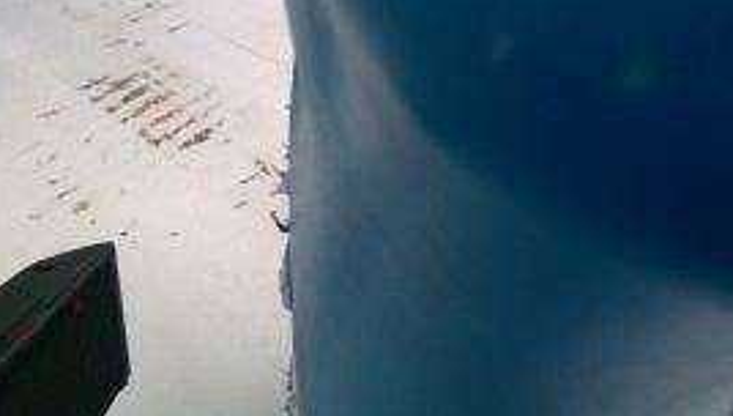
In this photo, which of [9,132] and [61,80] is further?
[61,80]

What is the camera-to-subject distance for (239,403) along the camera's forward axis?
0.537 ft

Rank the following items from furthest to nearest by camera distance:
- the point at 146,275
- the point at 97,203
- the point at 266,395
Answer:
the point at 97,203 → the point at 146,275 → the point at 266,395

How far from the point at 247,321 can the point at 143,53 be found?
17.0cm

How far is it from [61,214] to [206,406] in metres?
0.097

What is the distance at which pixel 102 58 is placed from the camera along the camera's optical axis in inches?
11.24

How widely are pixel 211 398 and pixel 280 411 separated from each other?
2.0cm

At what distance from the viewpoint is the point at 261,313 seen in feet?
0.608

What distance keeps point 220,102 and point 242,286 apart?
0.104 metres

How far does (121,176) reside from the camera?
0.227m

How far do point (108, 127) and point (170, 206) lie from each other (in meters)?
0.059

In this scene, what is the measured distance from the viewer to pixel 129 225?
20.8 cm

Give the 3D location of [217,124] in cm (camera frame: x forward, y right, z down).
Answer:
(25.3, -6.4, -3.5)

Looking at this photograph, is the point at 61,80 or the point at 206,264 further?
the point at 61,80

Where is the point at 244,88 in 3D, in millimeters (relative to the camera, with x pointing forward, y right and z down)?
(273, -56, -54)

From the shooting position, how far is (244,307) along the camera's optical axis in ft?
0.613

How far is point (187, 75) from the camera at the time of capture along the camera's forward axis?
27.8cm

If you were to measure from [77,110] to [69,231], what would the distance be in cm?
7.4

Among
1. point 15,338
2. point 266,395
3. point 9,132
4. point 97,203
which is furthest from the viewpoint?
point 9,132

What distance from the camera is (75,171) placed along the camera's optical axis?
0.227 m

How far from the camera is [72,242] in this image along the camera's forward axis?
0.661 ft

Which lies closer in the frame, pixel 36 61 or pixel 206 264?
pixel 206 264

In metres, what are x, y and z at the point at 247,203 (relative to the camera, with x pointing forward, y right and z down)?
(0.220, -0.044, -0.001)
